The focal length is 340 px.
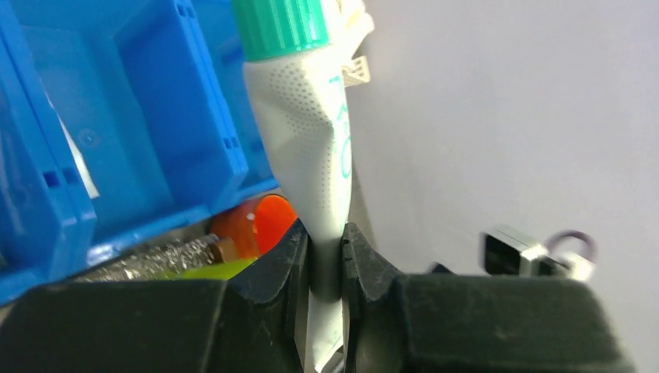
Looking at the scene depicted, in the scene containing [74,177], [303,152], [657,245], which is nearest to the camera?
[303,152]

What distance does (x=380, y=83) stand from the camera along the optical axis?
29.62 inches

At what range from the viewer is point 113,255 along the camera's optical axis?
11.08 inches

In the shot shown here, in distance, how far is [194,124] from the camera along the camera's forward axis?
1.129ft

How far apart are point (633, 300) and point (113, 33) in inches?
35.19

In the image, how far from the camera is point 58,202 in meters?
0.209

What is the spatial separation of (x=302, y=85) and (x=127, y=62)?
14.47 inches

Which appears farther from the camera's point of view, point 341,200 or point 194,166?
point 194,166

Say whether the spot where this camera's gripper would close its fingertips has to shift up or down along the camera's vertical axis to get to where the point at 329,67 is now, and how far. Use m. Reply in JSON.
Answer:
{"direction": "up", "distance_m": 0.053}

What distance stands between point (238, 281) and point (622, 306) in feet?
2.583

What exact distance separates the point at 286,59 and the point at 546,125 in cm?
67.3

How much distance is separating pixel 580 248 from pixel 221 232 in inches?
25.19

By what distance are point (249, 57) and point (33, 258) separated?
25.8cm

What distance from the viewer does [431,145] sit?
72.1cm

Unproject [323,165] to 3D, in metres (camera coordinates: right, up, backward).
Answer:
(-0.002, 0.007, -0.107)

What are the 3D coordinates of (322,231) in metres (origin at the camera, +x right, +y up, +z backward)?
(-0.002, -0.015, -0.120)

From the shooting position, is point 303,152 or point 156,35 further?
point 156,35

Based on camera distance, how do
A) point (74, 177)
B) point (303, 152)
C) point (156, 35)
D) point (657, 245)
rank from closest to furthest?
1. point (303, 152)
2. point (74, 177)
3. point (156, 35)
4. point (657, 245)

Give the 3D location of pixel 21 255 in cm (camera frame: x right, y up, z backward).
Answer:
(-23.2, -5.0, -25.0)

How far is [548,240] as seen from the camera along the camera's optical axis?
0.644 meters

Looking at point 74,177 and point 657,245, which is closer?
point 74,177

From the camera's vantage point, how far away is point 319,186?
11.0 cm

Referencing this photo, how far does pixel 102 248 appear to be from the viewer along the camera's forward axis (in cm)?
27.5

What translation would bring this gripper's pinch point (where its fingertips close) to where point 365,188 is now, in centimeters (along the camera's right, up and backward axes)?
(9.0, 1.9, -65.8)

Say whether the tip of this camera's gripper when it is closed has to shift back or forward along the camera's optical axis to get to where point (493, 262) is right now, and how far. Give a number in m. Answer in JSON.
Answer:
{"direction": "forward", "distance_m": 0.136}

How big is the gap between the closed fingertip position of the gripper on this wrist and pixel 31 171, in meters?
0.194

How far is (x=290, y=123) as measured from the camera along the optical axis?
0.100m
